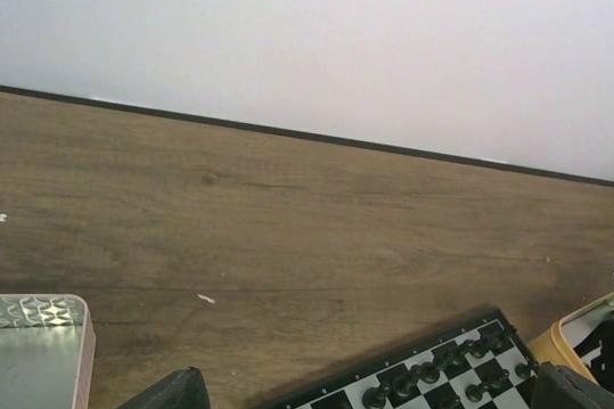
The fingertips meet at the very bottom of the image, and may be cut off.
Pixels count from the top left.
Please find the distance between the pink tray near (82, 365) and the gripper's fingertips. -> 27.4 centimetres.
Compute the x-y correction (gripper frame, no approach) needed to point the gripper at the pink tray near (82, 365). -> Left: 18.8 centimetres, down: 12.8 centimetres.
